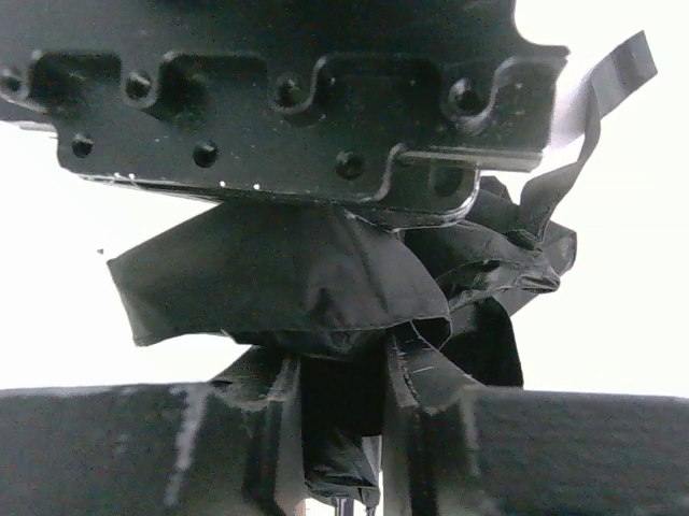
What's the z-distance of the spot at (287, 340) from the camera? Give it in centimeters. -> Maybe 9.5 centimeters.
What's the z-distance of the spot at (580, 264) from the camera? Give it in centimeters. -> Maybe 23.9 centimeters.
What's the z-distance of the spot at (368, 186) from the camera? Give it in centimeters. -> Maybe 5.9 centimeters.
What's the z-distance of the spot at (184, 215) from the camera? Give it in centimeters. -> Maybe 14.9 centimeters.
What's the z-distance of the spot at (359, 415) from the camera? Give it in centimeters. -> Maybe 11.0 centimeters.
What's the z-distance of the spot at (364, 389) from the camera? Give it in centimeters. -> Maybe 11.0 centimeters.
